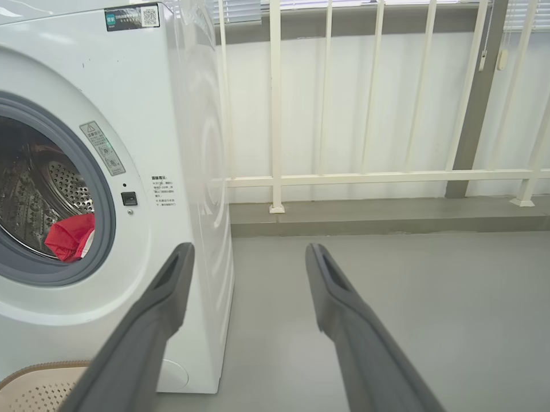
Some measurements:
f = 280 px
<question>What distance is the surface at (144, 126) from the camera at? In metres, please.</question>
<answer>Maybe 0.372m.</answer>
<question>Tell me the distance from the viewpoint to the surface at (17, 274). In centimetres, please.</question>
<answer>About 46.4cm from the camera.</answer>
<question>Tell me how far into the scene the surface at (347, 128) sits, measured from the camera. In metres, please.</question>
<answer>Estimated at 1.394m.</answer>
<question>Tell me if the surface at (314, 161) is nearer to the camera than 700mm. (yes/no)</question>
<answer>no</answer>
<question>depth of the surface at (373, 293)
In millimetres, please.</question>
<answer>Maybe 945mm.</answer>
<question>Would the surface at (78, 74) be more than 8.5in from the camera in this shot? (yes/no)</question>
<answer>yes</answer>
